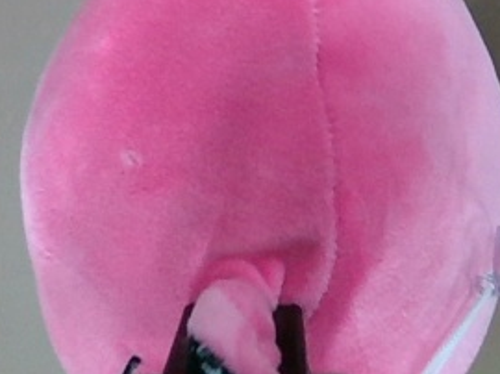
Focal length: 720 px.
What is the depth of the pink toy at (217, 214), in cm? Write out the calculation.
Actual size ≈ 12.9 cm
Endpoints: (48, 326), (480, 42)
Size in pixels = sqrt((480 - 48)^2 + (326 - 42)^2) = 517 px
Distance = focal length * actual size / size in pixels = 720 * 12.9 / 517 = 18.0 cm
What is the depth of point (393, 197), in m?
0.165
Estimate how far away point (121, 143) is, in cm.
16.8
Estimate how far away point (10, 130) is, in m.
0.578
